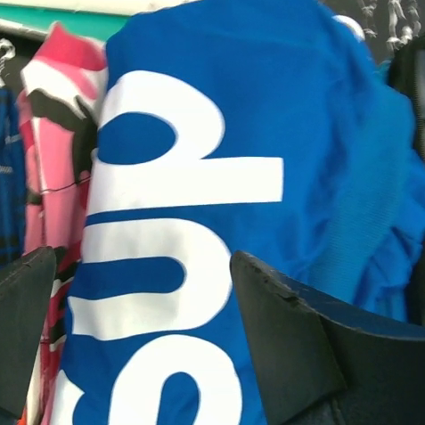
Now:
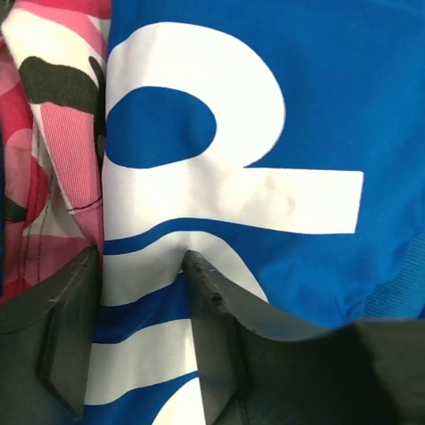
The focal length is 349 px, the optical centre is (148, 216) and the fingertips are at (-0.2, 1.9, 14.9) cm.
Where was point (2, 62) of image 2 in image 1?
[26, 103]
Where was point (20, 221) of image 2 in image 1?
[37, 204]
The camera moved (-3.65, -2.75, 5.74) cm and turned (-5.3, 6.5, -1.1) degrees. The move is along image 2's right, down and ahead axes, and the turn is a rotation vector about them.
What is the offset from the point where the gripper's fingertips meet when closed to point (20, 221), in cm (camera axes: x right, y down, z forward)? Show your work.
Match in image 1: (37, 204)
Lens distortion: small
With the camera's turn undone = (37, 204) rotated by (5.3, -6.5, 1.1) degrees = (-9, 168)
Shift in y = 168 - 221 = -53 px
Pixels from centre = 168 - 216 = -48 px
Depth = (focal length · move down - pixels from centre · move ahead) / shift = (349 · (-2.75) - (-48) · 5.74) / (-53) = (-959.75 - (-275.52)) / (-53) = -684.23 / (-53) = 12.9 cm
Right of the camera = (x - centre x) · depth / focal length = (20 - 148) · 12.9 / 349 = -4.7 cm
Down from the camera = (y - centre y) · depth / focal length = (221 - 216) · 12.9 / 349 = 0.2 cm
From the fingertips = (right, down, depth) - fingertips = (-4.7, 0.2, 12.9) - (-0.2, 1.9, 14.9) = (-4.5, -1.7, -2.0) cm
Between the fingers? no
